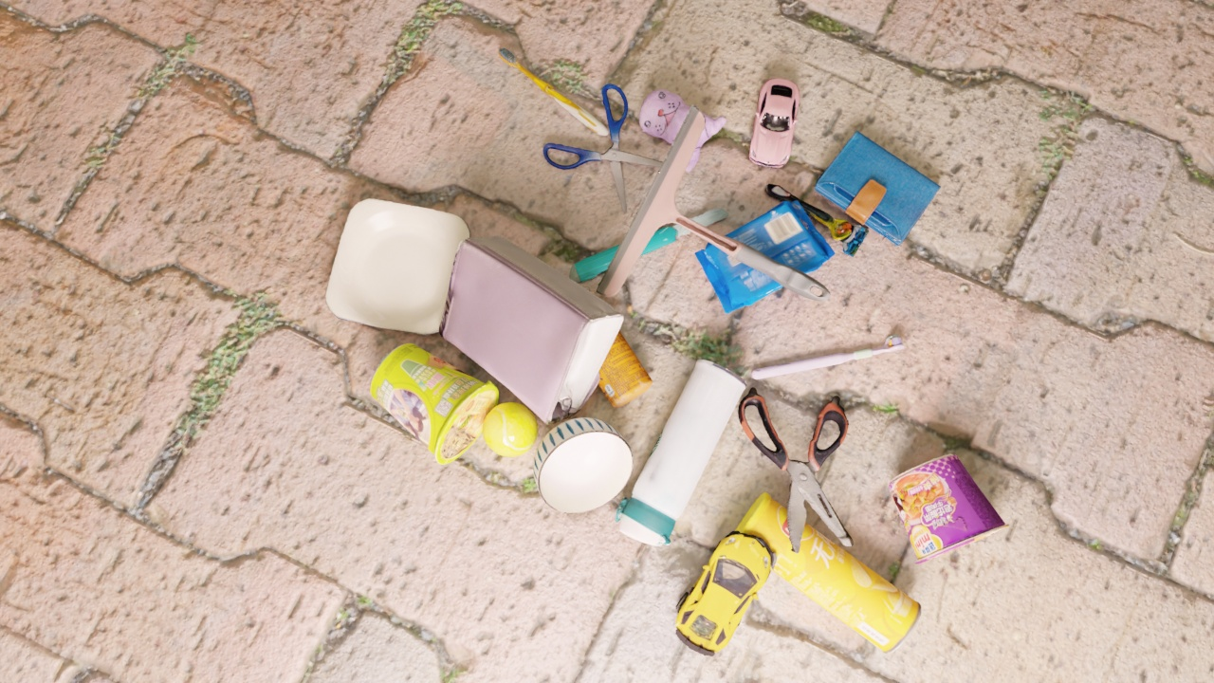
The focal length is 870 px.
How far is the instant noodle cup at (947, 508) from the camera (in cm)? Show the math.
Edge pixels: (909, 542), (994, 508)
Physical size across the line of sight ≈ 10.5 cm
Size in the image = √((994 − 909)² + (542 − 508)²) = 92 px
Depth = focal length × physical size ÷ size in the image = 870 × 10.5 ÷ 92 = 99.3 cm
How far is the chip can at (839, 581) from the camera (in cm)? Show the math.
Edge pixels: (745, 514), (908, 632)
Physical size across the line of sight ≈ 23.0 cm
Size in the image = √((908 − 745)² + (632 − 514)²) = 201 px
Depth = focal length × physical size ÷ size in the image = 870 × 23.0 ÷ 201 = 99.6 cm
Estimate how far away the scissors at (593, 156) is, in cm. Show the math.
Edge pixels: (556, 143), (625, 212)
Physical size across the line of sight ≈ 12.6 cm
Size in the image = √((625 − 556)² + (212 − 143)²) = 98 px
Depth = focal length × physical size ÷ size in the image = 870 × 12.6 ÷ 98 = 111.9 cm
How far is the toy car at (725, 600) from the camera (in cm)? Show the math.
Edge pixels: (757, 536), (688, 647)
Physical size across the line of sight ≈ 14.8 cm
Size in the image = √((757 − 688)² + (647 − 536)²) = 131 px
Depth = focal length × physical size ÷ size in the image = 870 × 14.8 ÷ 131 = 98.3 cm
